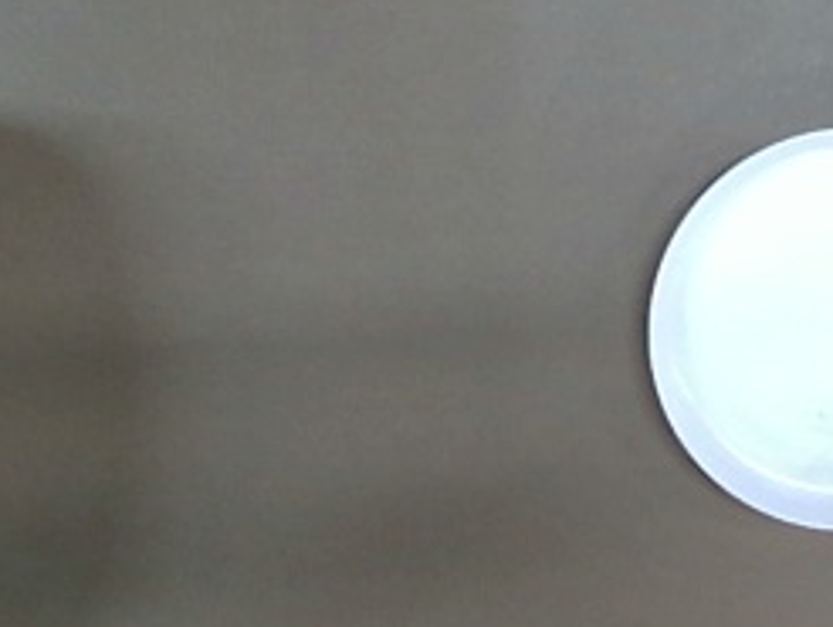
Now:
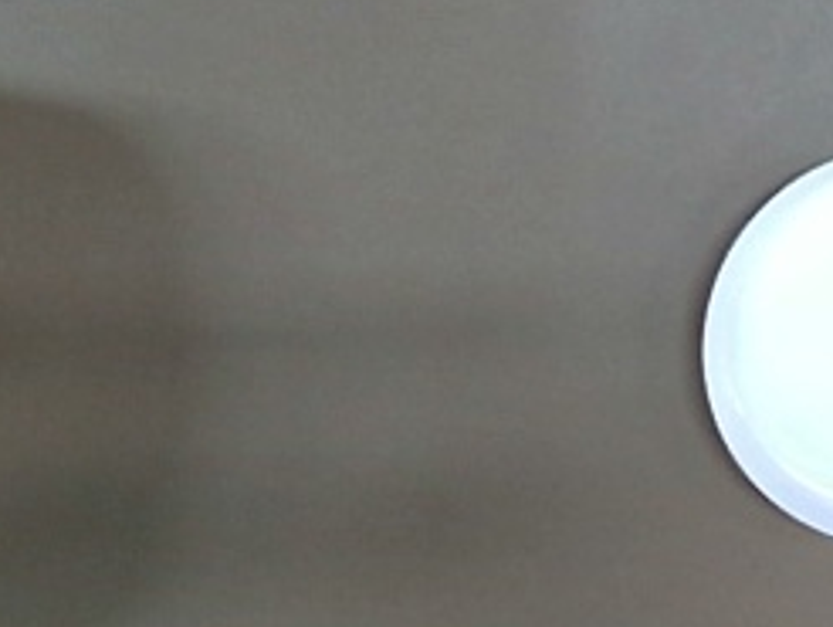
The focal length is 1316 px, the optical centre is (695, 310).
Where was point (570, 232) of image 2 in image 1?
[512, 229]
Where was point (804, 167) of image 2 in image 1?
[742, 154]
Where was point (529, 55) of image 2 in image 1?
[463, 55]
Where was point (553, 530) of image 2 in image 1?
[510, 528]
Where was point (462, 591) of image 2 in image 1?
[421, 593]
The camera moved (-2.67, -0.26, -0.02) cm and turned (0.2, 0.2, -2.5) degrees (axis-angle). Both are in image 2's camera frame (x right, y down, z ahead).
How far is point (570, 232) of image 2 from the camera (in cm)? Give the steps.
Match in image 1: (512, 229)
Lens distortion: small
Corrected for the turn = (512, 229) rotated by (-0.2, -0.2, 2.5) degrees = (511, 226)
Shift in x = 511 - 570 = -59 px
Pixels from centre = 511 - 695 = -184 px
Depth = (focal length · move right - pixels from centre · move ahead) / shift = (1316 · (-2.67) - (-184) · (-0.02)) / (-59) = (-3513.72 - 3.68) / (-59) = -3517.4 / (-59) = 59.6 cm
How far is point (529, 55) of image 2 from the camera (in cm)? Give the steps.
Match in image 1: (463, 55)
Lens distortion: small
Corrected for the turn = (463, 55) rotated by (-0.2, -0.2, 2.5) degrees = (470, 50)
Shift in x = 470 - 529 = -59 px
Pixels from centre = 470 - 695 = -225 px
Depth = (focal length · move right - pixels from centre · move ahead) / shift = (1316 · (-2.67) - (-225) · (-0.02)) / (-59) = (-3513.72 - 4.5) / (-59) = -3518.22 / (-59) = 59.6 cm
